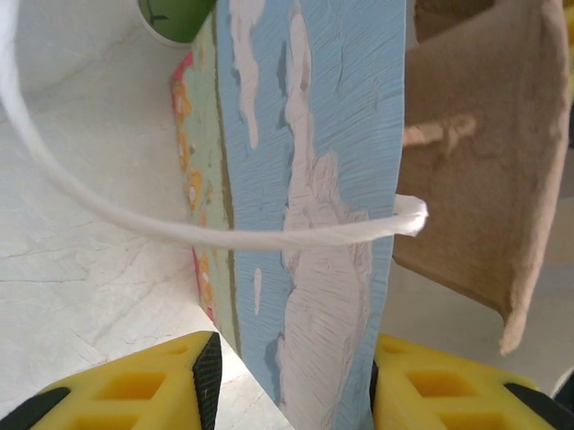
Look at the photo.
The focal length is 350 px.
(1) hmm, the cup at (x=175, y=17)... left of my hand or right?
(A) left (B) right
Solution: (A) left
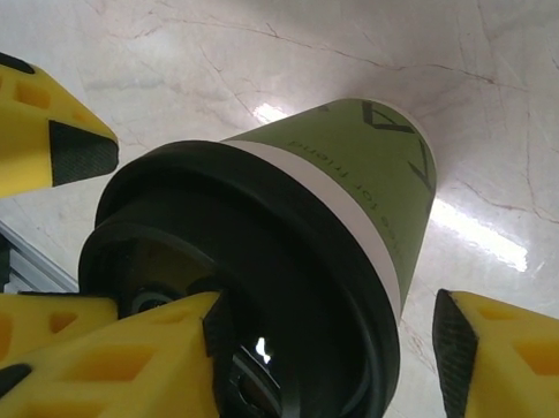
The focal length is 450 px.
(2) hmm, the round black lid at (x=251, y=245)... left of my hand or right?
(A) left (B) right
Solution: (A) left
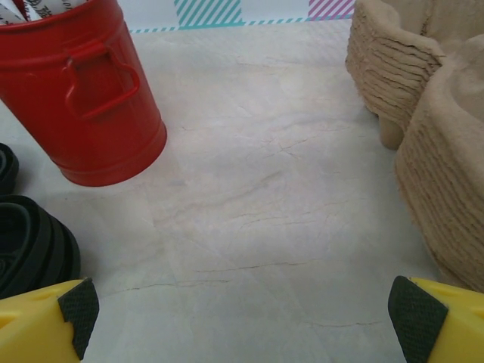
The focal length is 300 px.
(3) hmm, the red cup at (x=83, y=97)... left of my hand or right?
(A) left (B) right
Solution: (A) left
